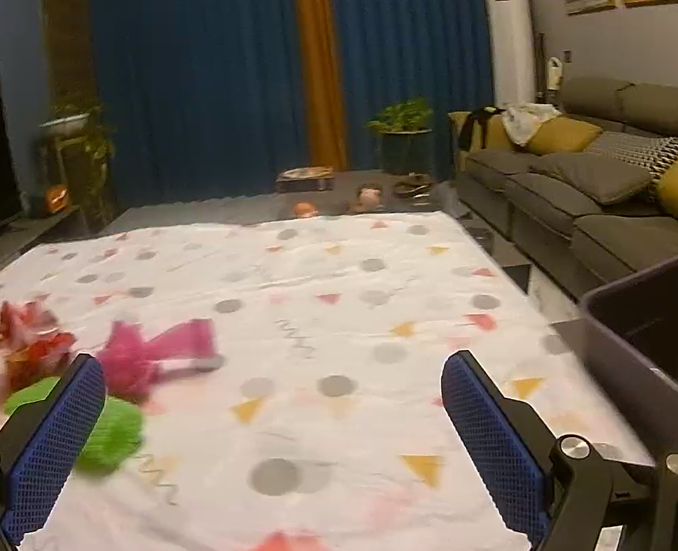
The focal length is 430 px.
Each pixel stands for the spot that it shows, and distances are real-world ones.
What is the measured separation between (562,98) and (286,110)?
81.32 inches

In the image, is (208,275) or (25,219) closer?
(208,275)

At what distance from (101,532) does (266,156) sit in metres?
3.222

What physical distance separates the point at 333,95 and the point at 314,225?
8.911 ft

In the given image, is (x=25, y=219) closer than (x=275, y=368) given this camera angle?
No

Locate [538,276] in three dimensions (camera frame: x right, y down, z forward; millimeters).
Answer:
(910, 18, 1786)

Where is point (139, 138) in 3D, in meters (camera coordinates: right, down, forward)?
(-1.574, -1.095, 3.020)

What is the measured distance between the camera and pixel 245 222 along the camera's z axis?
271.7 cm

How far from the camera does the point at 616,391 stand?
27.5 centimetres

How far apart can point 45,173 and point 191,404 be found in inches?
94.10

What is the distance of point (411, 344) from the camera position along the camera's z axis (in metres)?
0.377

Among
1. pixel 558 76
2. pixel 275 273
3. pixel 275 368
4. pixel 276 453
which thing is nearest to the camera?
pixel 276 453

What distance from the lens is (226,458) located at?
261mm

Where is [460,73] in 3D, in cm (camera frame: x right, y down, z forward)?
(102.5, -158.0, 306.5)

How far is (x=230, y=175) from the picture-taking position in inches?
127.06

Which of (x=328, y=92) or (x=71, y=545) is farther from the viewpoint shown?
(x=328, y=92)

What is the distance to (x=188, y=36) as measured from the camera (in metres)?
2.745

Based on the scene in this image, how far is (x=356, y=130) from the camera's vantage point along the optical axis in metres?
3.194

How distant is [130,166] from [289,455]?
11.260ft

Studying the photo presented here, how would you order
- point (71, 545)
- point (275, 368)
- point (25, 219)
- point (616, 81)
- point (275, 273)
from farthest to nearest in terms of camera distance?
point (616, 81)
point (25, 219)
point (275, 273)
point (275, 368)
point (71, 545)

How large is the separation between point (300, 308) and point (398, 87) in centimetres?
307.3

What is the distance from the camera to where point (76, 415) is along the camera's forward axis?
8.2cm

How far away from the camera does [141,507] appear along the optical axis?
0.216 metres
